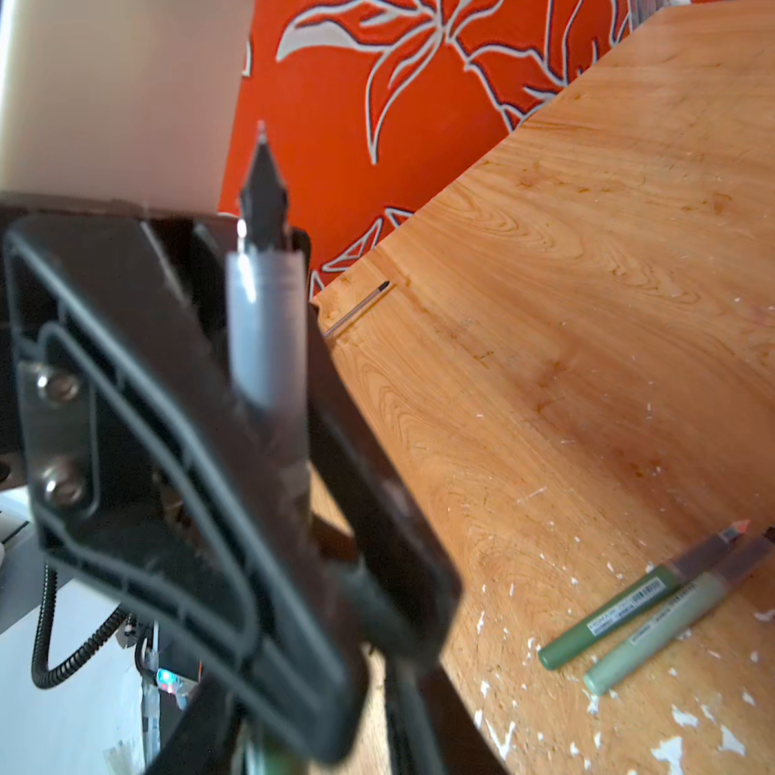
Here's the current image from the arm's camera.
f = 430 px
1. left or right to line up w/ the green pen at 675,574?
Right.
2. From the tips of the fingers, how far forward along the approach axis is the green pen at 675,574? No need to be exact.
About 10 centimetres.
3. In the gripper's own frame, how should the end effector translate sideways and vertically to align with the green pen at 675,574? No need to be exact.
18 centimetres to the right / 10 centimetres down.
